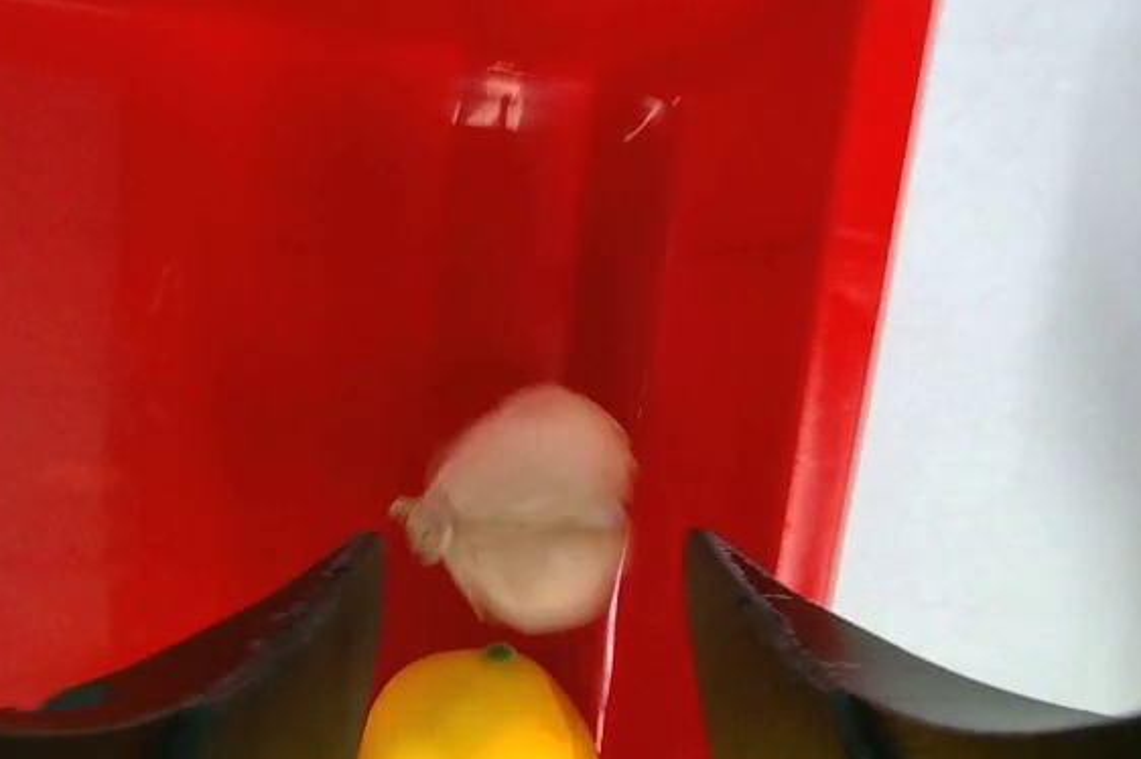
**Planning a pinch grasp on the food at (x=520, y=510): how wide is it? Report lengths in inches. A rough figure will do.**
2 in

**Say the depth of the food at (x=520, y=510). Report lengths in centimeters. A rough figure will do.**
17 cm

